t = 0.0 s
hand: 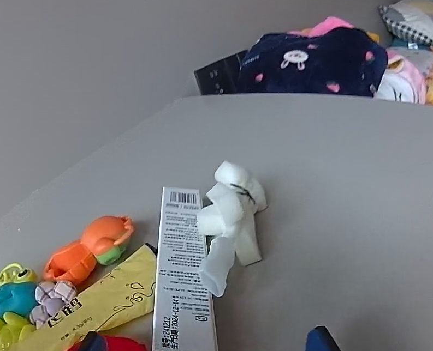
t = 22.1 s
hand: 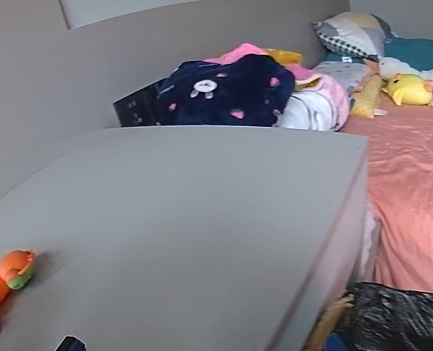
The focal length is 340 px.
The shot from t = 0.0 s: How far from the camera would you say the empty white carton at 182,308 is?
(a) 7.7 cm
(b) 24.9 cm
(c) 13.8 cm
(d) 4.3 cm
c
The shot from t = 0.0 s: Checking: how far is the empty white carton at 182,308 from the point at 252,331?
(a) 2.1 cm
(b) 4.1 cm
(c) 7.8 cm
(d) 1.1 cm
b
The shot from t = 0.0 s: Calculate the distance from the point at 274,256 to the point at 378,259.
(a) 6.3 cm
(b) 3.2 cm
a
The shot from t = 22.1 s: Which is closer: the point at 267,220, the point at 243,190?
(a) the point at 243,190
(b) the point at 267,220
b
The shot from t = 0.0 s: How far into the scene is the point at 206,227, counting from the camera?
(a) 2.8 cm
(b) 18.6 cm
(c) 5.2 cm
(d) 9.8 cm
b
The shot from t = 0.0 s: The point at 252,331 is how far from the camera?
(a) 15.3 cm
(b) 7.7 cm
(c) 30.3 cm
a
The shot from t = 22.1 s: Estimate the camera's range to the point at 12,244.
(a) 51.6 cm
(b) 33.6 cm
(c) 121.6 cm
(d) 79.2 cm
b
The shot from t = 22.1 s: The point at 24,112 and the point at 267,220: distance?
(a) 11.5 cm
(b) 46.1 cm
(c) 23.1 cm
b
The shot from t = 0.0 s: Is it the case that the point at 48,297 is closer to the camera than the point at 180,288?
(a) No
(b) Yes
a
